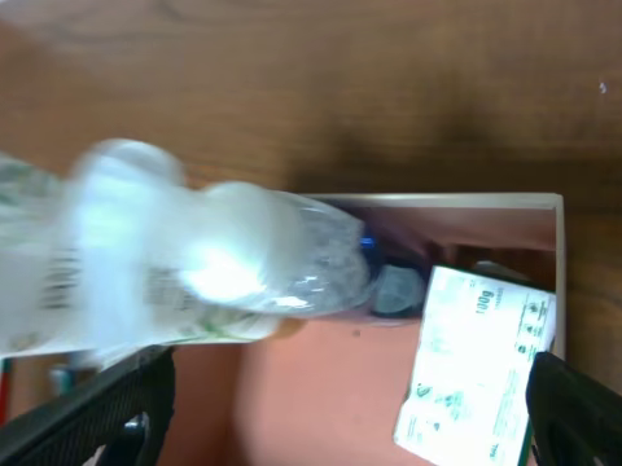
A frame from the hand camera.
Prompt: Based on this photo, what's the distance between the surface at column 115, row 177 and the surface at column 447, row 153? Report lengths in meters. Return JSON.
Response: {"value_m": 0.184}

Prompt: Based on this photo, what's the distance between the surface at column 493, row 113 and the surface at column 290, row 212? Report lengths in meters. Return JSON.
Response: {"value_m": 0.151}

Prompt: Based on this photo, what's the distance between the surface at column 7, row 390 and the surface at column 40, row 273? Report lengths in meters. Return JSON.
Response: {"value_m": 0.371}

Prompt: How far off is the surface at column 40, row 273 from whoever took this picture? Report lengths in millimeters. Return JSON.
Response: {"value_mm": 143}

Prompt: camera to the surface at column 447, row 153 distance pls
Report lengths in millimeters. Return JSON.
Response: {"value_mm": 236}

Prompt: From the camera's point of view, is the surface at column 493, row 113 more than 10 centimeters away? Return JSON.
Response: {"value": true}

